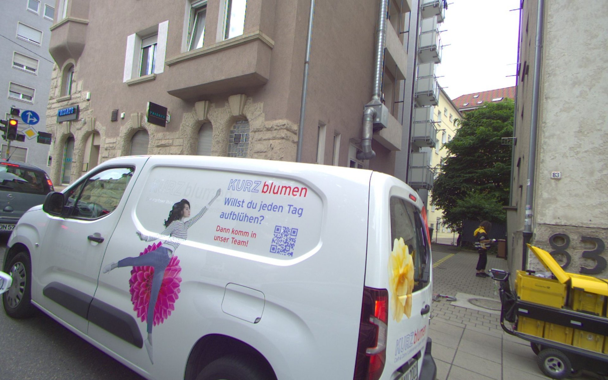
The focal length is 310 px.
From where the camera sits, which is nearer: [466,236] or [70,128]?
[70,128]

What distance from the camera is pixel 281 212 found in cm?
175

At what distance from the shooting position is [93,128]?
1289 cm

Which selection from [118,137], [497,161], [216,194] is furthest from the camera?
[497,161]

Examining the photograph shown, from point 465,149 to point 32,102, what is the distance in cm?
3765

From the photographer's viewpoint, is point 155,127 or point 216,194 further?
point 155,127

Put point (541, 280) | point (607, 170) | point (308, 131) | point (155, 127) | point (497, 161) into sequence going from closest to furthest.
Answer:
point (541, 280)
point (607, 170)
point (308, 131)
point (155, 127)
point (497, 161)

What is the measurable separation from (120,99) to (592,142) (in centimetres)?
1383

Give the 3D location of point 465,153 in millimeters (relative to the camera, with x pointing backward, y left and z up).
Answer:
(-22702, -11655, 3121)

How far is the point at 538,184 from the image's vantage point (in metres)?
5.21

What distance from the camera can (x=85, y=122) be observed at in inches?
522

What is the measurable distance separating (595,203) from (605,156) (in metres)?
0.67

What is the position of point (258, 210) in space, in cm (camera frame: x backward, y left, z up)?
(-191, 29, -7)

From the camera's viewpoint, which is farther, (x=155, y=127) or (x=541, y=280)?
(x=155, y=127)

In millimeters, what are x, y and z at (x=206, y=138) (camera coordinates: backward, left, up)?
(-9594, 3037, 1785)

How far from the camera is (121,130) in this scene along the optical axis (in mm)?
11714

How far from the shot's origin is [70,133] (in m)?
14.1

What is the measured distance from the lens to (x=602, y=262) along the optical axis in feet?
14.2

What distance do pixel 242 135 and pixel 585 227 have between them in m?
7.44

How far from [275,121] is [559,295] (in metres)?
6.29

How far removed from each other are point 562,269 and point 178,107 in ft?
33.5

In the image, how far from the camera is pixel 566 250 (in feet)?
14.9

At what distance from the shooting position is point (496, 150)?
68.9ft
